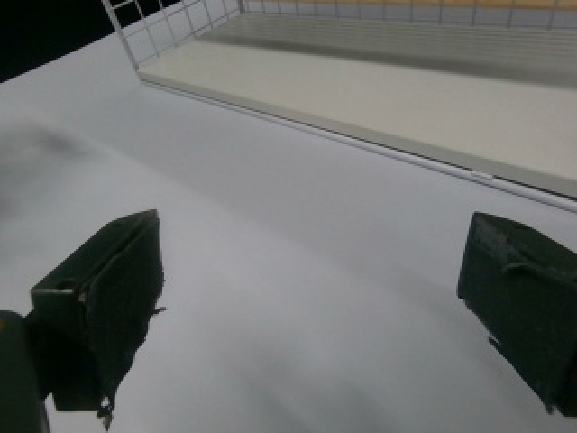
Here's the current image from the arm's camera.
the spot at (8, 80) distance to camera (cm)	49.3
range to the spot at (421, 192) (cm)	20.5
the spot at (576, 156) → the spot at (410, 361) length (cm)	12.5
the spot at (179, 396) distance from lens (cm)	14.7
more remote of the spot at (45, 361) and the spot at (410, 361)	spot at (410, 361)
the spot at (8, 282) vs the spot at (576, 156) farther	spot at (8, 282)
